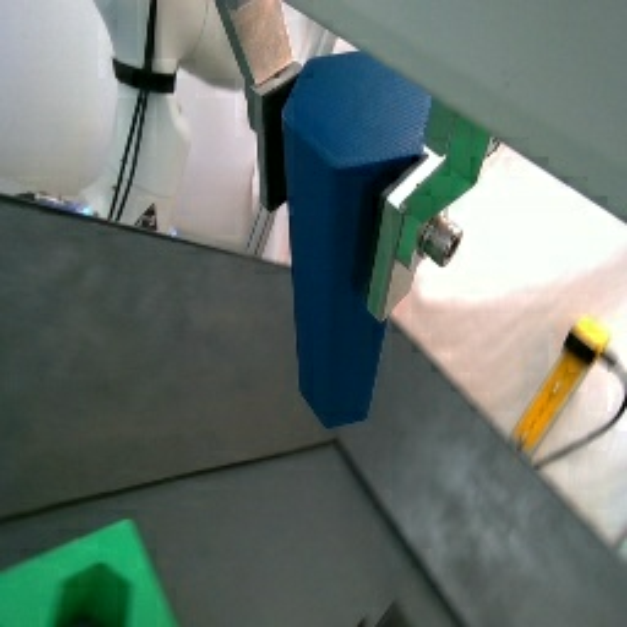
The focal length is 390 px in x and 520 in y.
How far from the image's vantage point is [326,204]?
0.12m

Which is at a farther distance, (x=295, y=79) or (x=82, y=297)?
(x=82, y=297)

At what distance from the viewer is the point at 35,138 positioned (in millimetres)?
750

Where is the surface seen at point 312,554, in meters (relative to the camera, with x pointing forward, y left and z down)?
(0.462, -0.008, 0.217)

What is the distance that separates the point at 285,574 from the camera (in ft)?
1.39

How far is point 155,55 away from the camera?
497mm

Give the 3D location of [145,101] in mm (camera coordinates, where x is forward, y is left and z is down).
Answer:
(520, 219, -220)

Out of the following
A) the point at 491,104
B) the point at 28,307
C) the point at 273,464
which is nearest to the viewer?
the point at 491,104

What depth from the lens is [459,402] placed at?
635 mm

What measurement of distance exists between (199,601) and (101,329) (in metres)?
0.22

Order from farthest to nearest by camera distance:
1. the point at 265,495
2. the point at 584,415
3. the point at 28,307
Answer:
the point at 584,415 → the point at 265,495 → the point at 28,307

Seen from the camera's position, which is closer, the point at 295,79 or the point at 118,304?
the point at 295,79

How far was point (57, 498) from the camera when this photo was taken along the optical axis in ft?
1.14

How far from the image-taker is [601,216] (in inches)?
23.55

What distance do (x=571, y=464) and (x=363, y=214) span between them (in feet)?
2.20

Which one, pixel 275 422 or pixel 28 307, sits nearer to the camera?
pixel 28 307

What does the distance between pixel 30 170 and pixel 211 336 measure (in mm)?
573

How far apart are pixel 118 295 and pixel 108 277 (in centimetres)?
1.6

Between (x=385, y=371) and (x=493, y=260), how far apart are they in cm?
24.8

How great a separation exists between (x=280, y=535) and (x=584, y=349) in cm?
48.4

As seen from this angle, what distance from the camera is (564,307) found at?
621mm

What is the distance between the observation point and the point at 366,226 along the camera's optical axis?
0.13m

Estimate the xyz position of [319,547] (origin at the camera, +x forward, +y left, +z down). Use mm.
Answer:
(474, -17, 215)
